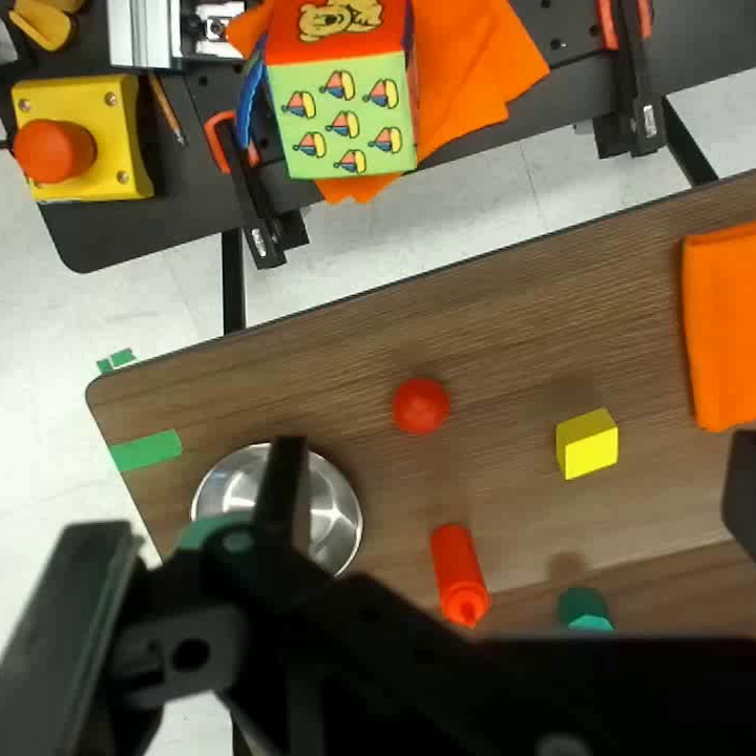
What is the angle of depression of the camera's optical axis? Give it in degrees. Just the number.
69
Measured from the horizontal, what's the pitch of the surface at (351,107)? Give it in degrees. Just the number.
34
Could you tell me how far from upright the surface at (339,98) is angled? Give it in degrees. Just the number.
54
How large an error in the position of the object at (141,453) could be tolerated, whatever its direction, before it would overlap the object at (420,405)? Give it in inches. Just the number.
7.2
